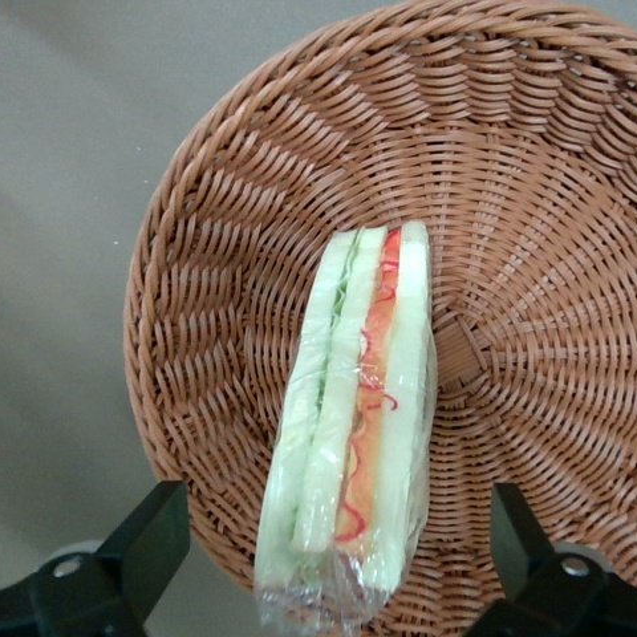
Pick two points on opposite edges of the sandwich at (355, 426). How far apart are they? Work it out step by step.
Real size ≈ 5.5 cm
Opposite edges: (282, 411), (429, 442)
Apparent size = sqrt((429 - 282)^2 + (442 - 411)^2) = 150 px
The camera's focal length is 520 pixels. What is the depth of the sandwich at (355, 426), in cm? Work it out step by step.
Depth = focal length * real size / apparent size = 520 * 5.5 / 150 = 19.1 cm
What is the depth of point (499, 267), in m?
0.245
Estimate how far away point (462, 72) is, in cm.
21.2
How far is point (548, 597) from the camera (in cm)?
9.4
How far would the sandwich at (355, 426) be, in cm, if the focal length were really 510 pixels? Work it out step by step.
Depth = focal length * real size / apparent size = 510 * 5.5 / 150 = 18.7 cm
